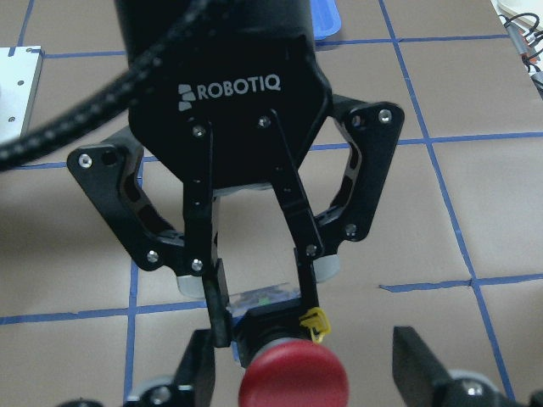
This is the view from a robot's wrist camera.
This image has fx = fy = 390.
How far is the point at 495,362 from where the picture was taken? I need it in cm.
51.1

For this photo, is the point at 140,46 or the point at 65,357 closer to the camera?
point at 140,46

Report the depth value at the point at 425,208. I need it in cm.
60.9

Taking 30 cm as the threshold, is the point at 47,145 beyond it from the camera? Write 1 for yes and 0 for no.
0

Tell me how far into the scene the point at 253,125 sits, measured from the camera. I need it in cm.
15.9

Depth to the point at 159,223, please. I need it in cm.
19.1

